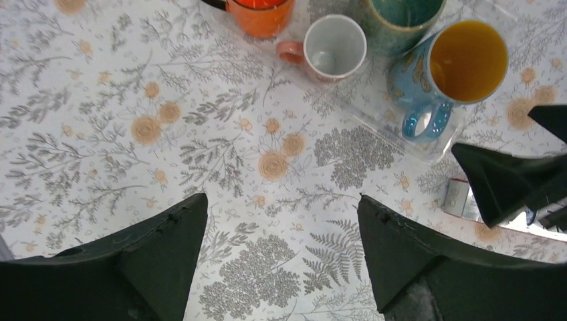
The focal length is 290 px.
In Hebrew reading order, which of the pink printed mug near x=329, y=55 or the blue butterfly mug near x=447, y=75 would be read last?
the pink printed mug

If the arm jogs its gripper a bit to the right in the camera image, does that move it toward or away from the pink printed mug near x=329, y=55?
toward

